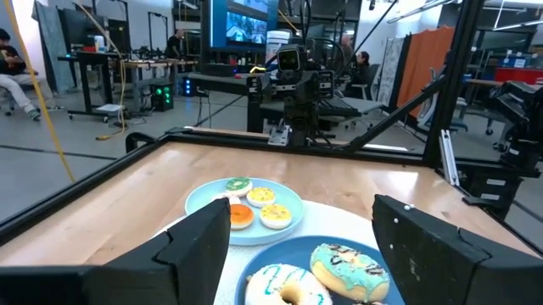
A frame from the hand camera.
camera-to-white donut at pixel (284, 284) distance (inches) = 10.4
farther from viewpoint the spot at pixel (483, 205) vs the spot at pixel (159, 16) = spot at pixel (159, 16)
the spot at pixel (457, 88) depth value (inches) = 26.5
Euclidean distance the white donut at pixel (284, 284) to the spot at pixel (456, 236) (inches) = 8.8
deeper object, the spot at pixel (431, 281) vs the spot at pixel (153, 225) = spot at pixel (153, 225)
the spot at pixel (456, 236) vs the spot at pixel (434, 51) farther = spot at pixel (434, 51)
